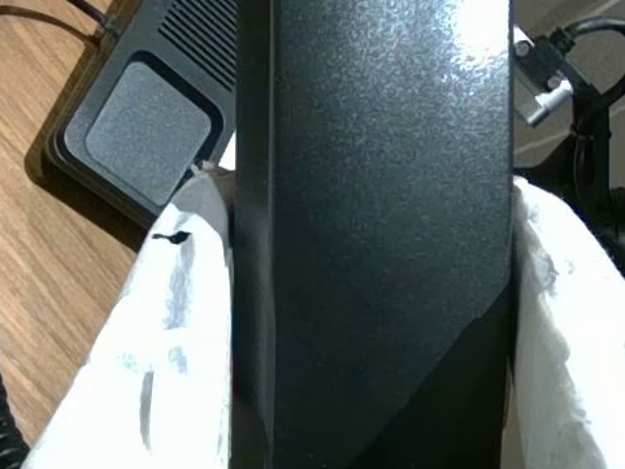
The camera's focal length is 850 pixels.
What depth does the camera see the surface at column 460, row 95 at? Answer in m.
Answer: 0.116 m or so.
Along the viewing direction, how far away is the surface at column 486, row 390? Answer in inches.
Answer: Approximately 4.5 in.
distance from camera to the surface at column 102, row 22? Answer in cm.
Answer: It's roughly 39.9 cm from the lens.
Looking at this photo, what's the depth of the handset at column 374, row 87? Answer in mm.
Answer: 114 mm, roughly.
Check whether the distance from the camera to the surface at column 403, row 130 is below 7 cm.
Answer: no
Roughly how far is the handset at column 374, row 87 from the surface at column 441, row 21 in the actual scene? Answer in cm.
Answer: roughly 1.3 cm
